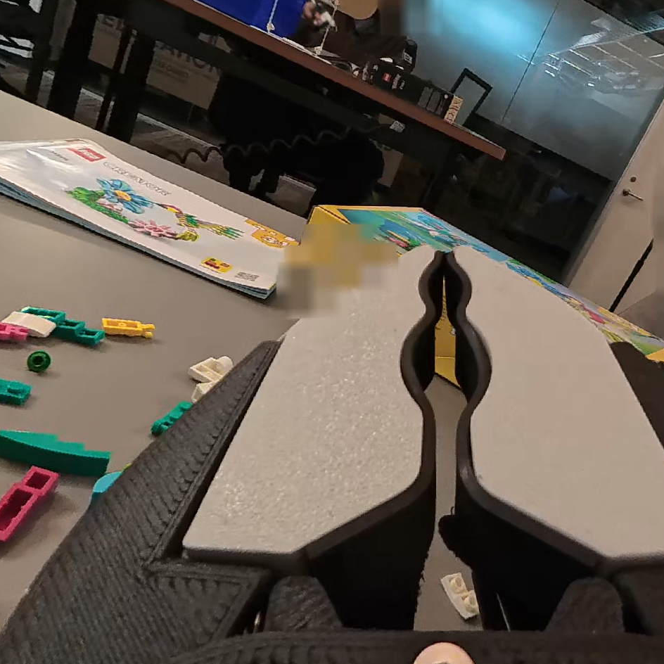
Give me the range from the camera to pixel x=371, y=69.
Looking through the camera, pixel x=371, y=69 is about 157.8 cm away.
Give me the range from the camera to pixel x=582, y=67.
Looking through the camera, pixel x=582, y=67 is about 336.4 cm away.
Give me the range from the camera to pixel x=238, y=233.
Looking through the camera, pixel x=238, y=233 is about 46.1 cm away.
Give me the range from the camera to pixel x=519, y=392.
Looking through the camera, pixel x=519, y=392 is about 8.1 cm away.
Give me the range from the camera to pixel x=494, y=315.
Looking through the camera, pixel x=494, y=315 is about 9.5 cm away.
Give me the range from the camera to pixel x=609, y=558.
Looking through the camera, pixel x=609, y=558 is about 6.0 cm away.
